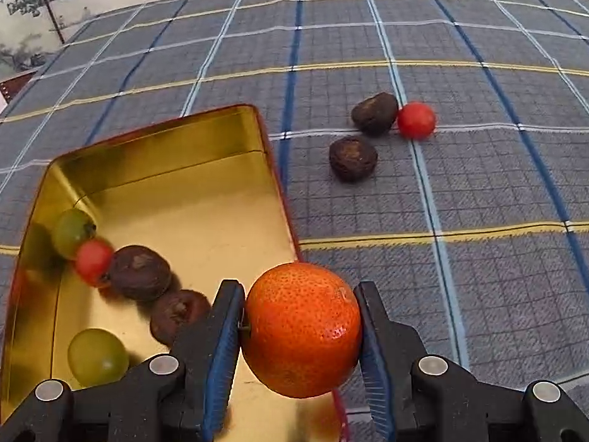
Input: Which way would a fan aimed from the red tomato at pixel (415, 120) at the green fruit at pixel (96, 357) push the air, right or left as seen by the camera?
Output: left
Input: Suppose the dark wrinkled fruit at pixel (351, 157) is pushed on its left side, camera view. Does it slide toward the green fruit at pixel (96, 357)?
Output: no
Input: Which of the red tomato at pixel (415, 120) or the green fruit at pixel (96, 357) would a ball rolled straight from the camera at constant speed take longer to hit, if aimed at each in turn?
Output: the red tomato
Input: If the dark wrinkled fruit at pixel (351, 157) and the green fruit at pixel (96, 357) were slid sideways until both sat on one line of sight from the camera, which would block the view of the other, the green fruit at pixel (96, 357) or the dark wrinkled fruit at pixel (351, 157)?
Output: the green fruit
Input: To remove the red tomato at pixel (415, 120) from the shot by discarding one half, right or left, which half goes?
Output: right
